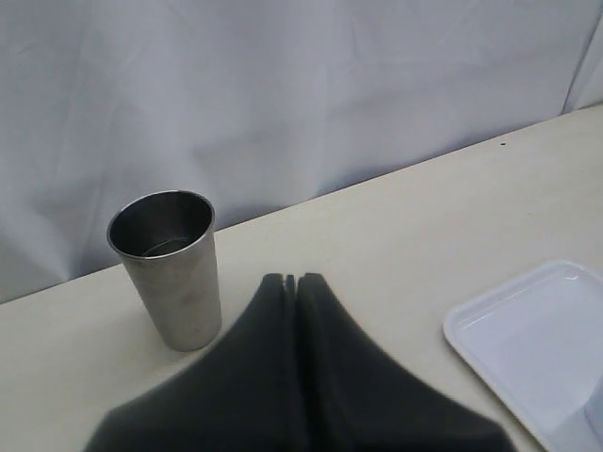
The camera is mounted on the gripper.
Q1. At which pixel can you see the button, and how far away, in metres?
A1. not in this picture

Q2. Estimate how far the tumbler @ (171, 266) lies from the spot at (360, 93) in the physical scene. Report lengths in metres.
A2. 0.348

Q3. Tell me the distance from the viewpoint to the spot at (144, 90). Report lengths in metres.
A3. 0.477

